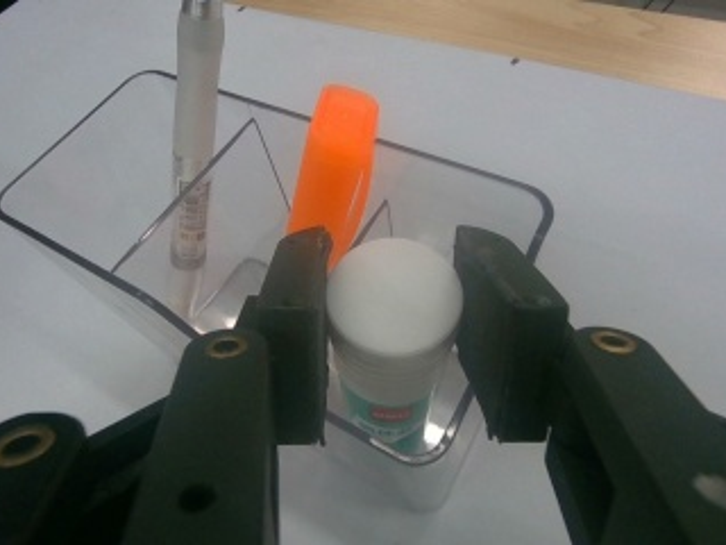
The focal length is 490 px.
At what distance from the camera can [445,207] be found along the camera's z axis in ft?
0.410

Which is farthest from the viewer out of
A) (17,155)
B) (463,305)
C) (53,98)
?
(53,98)

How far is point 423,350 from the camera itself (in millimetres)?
88

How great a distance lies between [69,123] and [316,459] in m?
0.266

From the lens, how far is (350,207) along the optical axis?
9.9cm

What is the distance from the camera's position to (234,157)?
14.1 cm

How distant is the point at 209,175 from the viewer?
0.455ft

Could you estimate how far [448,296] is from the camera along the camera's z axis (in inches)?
3.62

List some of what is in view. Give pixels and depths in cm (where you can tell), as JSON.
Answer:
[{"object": "orange marker", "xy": [334, 160], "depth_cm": 10.1}, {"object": "white pen", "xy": [193, 112], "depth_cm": 13.4}, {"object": "teal label", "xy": [389, 418]}, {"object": "clear three-part organizer", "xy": [46, 189]}]

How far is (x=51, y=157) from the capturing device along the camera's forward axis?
0.437 ft

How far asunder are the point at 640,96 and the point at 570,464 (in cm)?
24.9

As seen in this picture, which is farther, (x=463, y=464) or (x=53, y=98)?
(x=53, y=98)

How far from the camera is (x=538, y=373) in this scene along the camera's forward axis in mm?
77

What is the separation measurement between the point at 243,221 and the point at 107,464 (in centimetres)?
10.7

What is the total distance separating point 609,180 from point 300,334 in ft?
0.678

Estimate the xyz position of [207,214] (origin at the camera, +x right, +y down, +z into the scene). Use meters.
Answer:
(-0.046, -0.017, 0.146)

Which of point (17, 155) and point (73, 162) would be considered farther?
point (17, 155)

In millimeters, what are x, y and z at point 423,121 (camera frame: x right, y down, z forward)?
(32, -82, 267)
